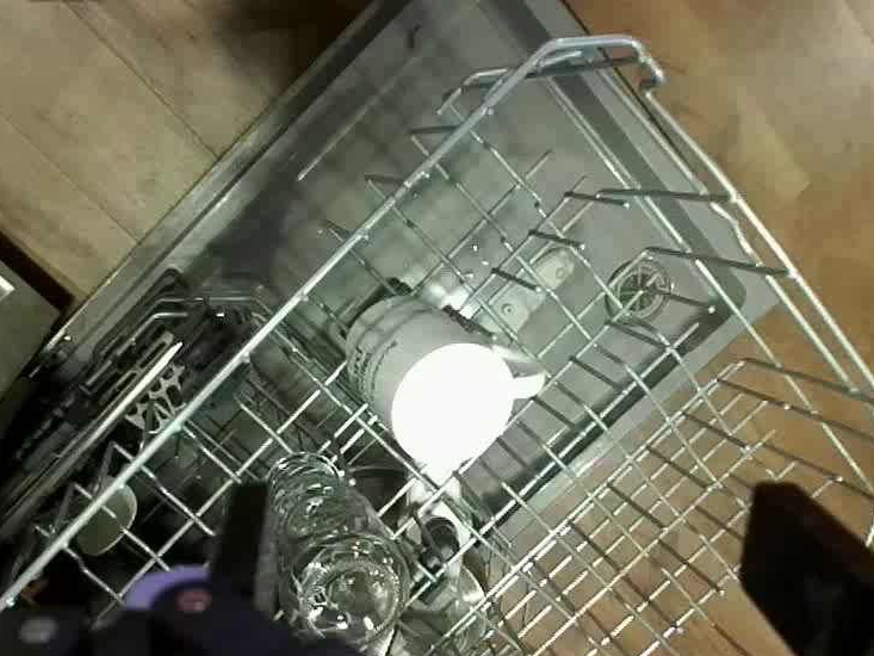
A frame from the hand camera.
What is the true length of the white mug at [433, 377], not its size in pixels?
Answer:
Best guess, 0.124m.
How wide do my fingers need to spread to hold the white mug at [433, 377]?
Answer:
It's about 0.075m across.
How far back from the lens is the white mug at [433, 377]?
Answer:
About 0.517m.
